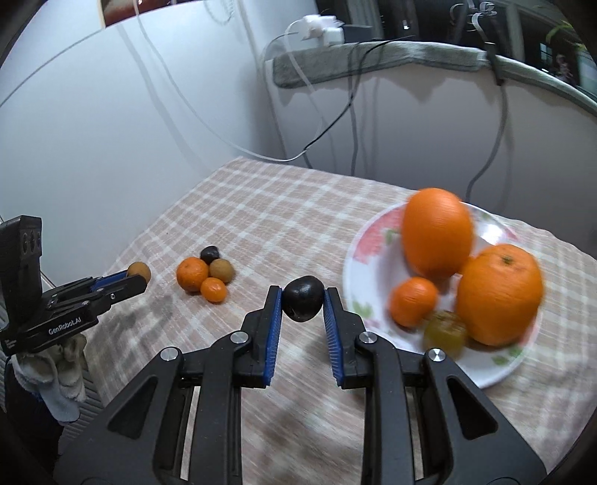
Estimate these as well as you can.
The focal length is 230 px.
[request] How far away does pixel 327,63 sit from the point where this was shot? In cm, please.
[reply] 34.7cm
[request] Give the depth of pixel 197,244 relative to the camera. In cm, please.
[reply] 28.9cm
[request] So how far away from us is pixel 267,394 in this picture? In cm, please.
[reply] 14.2cm
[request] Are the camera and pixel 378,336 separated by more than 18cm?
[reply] no
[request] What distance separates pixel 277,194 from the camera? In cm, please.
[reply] 33.2cm
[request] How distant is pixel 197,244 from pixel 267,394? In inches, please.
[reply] 8.5in
